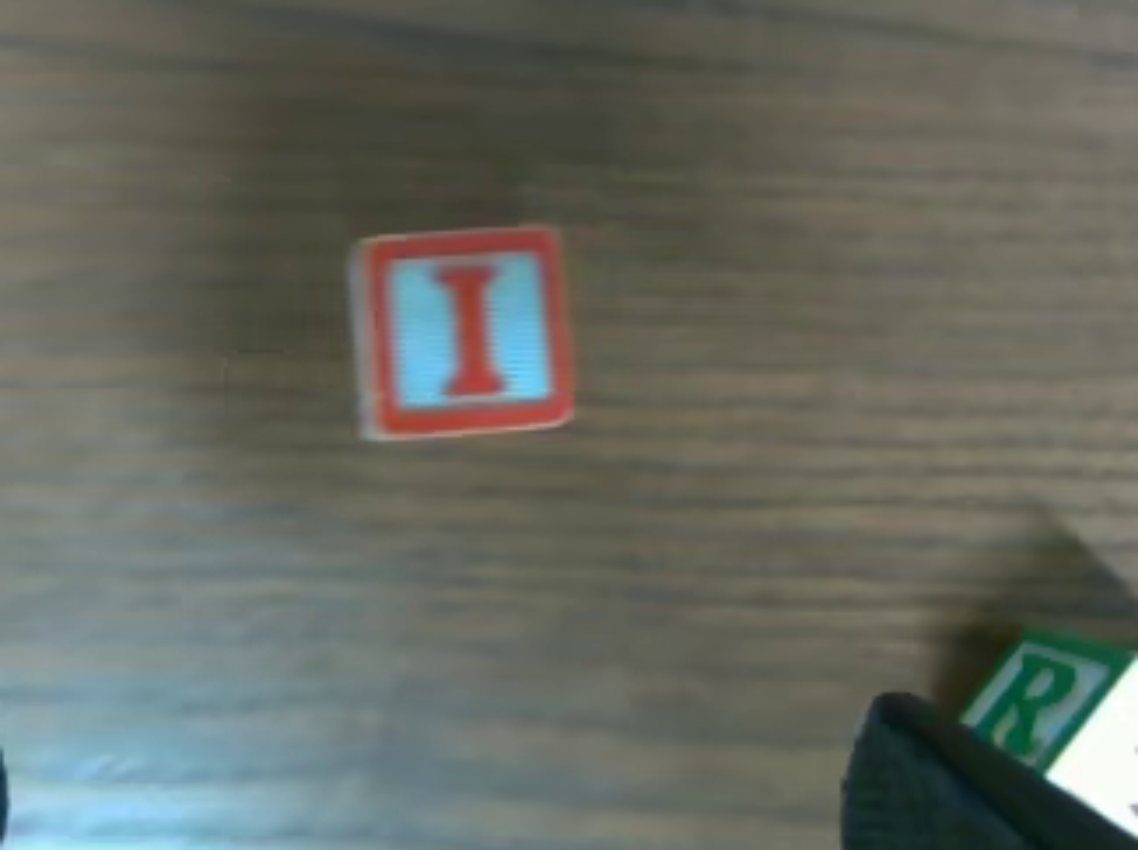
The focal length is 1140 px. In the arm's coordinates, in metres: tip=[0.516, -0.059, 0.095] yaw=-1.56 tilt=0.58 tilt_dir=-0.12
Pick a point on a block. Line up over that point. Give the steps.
Block: pixel (1080, 708)
Where the gripper would land: (358, 613)
Error right in the image: about 0.110 m
Error up in the image: about -0.012 m
Image right, in the arm's axes = (cos(yaw), sin(yaw)) = (cos(-1.56), sin(-1.56)) = (0.011, -1.000)
Image up, in the arm's axes = (-sin(yaw), cos(yaw)) = (1.000, 0.011)
Move = error right * image right + error up * image up = 0.110 * (0.011, -1.000) + (-0.012) * (1.000, 0.011) = (-0.011, -0.110) m
Goal = tip + move = (0.516, -0.059) + (-0.011, -0.110) = (0.505, -0.169) m
Length of the move = sqrt((-0.011)^2 + (-0.110)^2) = 0.111 m
Already lined up (within 0.02 m)? 0.111 >= 0.02, so no
